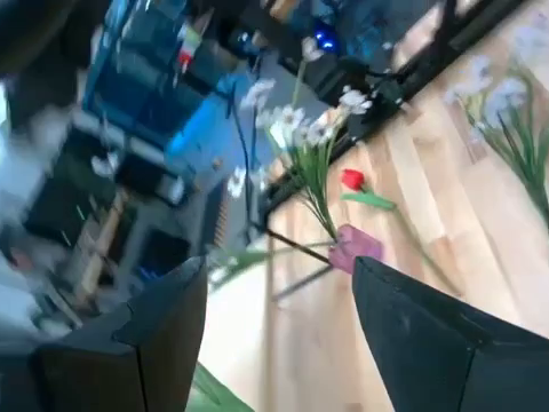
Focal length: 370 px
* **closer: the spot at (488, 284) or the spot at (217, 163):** The spot at (488, 284)
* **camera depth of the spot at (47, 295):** 3.40 metres
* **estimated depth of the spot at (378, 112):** 0.72 metres
